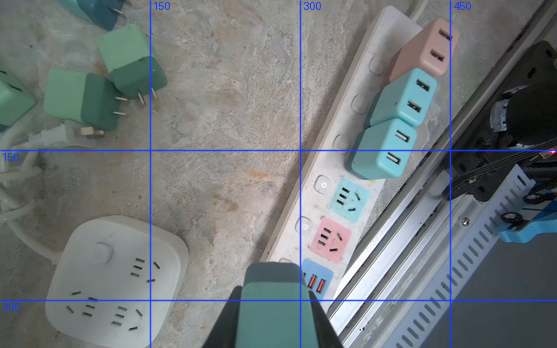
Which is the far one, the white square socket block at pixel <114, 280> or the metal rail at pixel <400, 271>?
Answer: metal rail
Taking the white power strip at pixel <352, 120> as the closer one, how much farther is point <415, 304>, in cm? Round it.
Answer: 4
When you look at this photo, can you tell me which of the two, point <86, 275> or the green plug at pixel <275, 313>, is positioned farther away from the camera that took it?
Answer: point <86, 275>
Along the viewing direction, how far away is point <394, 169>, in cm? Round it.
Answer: 15
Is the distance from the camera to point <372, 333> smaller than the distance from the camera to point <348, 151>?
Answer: no
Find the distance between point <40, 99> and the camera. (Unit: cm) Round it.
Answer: 19
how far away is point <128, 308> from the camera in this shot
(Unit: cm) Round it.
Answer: 17
